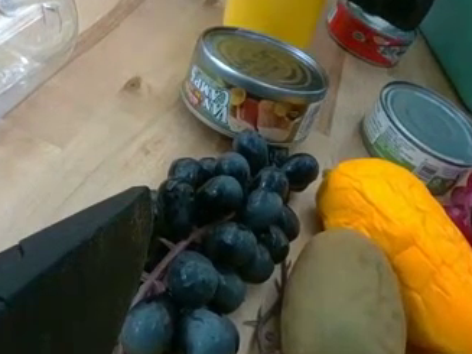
Query: Suppose the robot spins its wrist half a turn around the camera's viewing axis. Would the orange mango then appear right or left of the brown kiwi?
[1] right [2] left
Result: 2
Query: If I nudge the brown kiwi closer to the orange mango, which way does it travel in the photo, right or left?
[1] right [2] left
Result: 1
